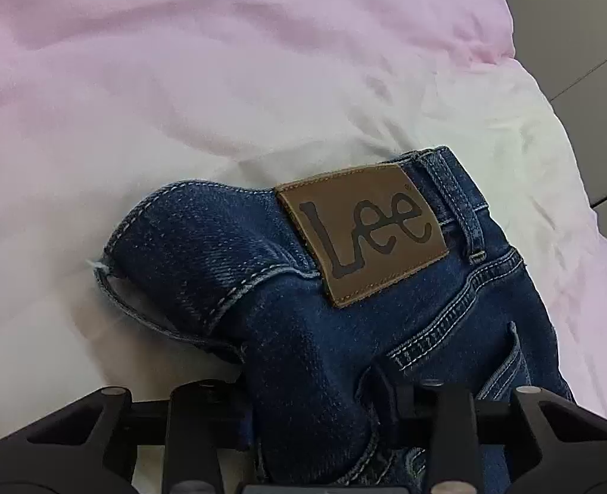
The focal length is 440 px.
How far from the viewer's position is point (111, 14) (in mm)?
172

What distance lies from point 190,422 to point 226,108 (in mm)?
163

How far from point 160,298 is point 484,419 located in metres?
0.098

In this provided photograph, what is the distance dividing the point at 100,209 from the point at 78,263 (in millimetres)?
24

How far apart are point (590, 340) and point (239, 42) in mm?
431

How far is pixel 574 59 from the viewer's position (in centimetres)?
125.3

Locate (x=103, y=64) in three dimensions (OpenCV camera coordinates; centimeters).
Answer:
(-9.2, -8.2, 17.0)

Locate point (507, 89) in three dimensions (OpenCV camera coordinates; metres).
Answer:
(0.258, -0.203, 0.483)

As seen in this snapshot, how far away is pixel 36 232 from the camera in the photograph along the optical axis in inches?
5.51

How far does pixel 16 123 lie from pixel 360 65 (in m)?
0.227

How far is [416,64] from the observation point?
0.358 m

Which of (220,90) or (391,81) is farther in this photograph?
(391,81)

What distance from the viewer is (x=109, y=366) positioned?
0.139 metres

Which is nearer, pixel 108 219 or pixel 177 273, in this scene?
pixel 177 273

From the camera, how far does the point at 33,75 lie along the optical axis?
0.492 feet

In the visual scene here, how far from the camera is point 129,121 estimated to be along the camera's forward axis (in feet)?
0.571

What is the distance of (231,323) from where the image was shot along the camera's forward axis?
12.2 centimetres

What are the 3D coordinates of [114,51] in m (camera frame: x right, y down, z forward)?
(-0.089, -0.090, 0.174)

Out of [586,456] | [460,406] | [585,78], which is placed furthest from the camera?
[585,78]

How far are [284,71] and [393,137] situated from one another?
9.4 centimetres

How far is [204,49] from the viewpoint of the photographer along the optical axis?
0.669 ft

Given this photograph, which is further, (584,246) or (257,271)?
(584,246)

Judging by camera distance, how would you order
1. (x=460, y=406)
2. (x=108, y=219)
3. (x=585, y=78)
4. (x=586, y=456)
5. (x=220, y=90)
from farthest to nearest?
(x=585, y=78), (x=220, y=90), (x=108, y=219), (x=460, y=406), (x=586, y=456)
